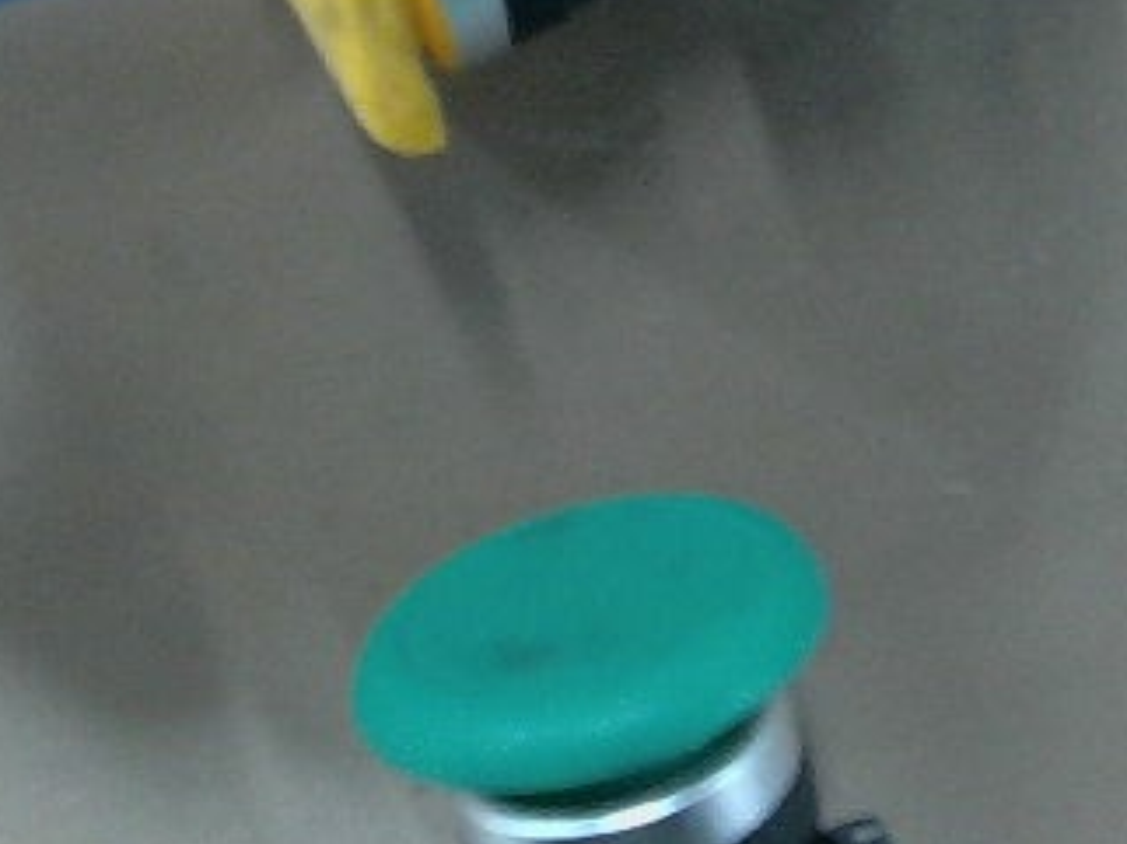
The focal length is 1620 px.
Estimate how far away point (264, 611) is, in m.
0.180
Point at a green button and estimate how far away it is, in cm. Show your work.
Pixel: (596, 642)
Edges: (360, 691), (823, 598)
Size in the image = √((823 - 360)² + (691 - 598)²) = 472 px
Physical size ≈ 4.2 cm
Depth = focal length · physical size / size in the image = 1620 · 4.2 / 472 = 14.4 cm
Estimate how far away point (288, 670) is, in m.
0.183
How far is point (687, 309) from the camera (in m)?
0.180
